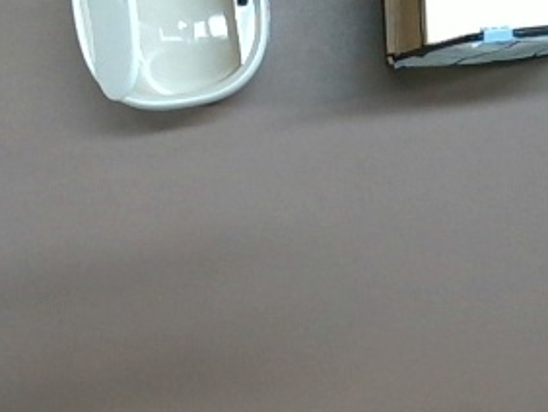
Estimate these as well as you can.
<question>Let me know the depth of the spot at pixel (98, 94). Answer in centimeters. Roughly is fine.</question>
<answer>67 cm</answer>
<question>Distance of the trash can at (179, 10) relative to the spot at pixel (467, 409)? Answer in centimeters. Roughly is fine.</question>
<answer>45 cm</answer>
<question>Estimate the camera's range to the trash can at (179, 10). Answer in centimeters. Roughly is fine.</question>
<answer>66 cm</answer>
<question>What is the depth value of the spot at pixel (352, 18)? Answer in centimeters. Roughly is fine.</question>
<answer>67 cm</answer>
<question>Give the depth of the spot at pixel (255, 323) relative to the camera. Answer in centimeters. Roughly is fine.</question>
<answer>70 cm</answer>
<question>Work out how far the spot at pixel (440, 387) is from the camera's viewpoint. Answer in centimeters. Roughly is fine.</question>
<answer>71 cm</answer>
